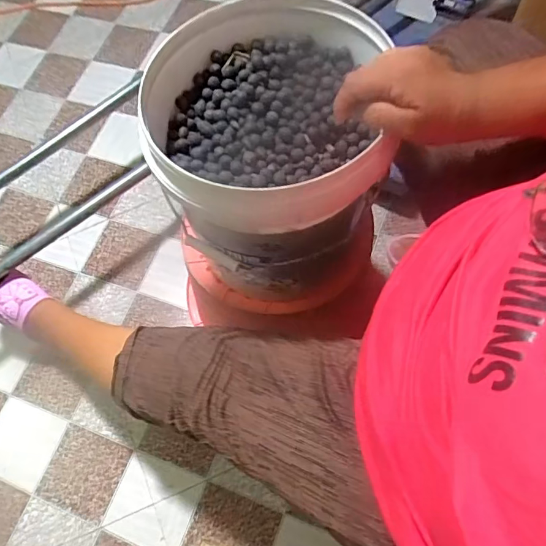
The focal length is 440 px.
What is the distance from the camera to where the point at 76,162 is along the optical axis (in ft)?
3.368

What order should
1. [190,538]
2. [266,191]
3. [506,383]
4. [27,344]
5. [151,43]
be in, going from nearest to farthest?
[506,383]
[266,191]
[190,538]
[27,344]
[151,43]

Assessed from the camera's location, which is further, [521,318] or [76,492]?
[76,492]

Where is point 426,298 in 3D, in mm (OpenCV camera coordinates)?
(111, 21, 336)

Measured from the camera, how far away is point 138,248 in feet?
3.052

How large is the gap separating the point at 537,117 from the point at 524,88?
0.086 ft

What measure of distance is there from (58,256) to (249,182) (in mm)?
614

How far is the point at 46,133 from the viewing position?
1.063m

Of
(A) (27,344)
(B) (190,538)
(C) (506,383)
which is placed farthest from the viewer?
(A) (27,344)

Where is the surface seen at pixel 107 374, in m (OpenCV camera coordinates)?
(-0.249, 0.153, 0.628)

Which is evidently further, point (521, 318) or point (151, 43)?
point (151, 43)

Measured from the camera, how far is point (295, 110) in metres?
0.534

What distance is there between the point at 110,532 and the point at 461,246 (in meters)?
0.705

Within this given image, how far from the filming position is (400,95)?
15.95 inches

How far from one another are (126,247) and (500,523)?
86.3 centimetres

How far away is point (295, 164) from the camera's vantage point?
1.676ft

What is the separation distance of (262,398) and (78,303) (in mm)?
575

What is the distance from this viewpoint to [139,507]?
702 millimetres

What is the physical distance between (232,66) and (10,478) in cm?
76.4

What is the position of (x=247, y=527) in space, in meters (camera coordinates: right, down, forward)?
(-0.044, 0.424, 0.684)

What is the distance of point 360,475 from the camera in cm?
38.1

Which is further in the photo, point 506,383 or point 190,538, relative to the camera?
point 190,538

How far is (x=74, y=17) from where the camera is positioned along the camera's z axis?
1190 mm
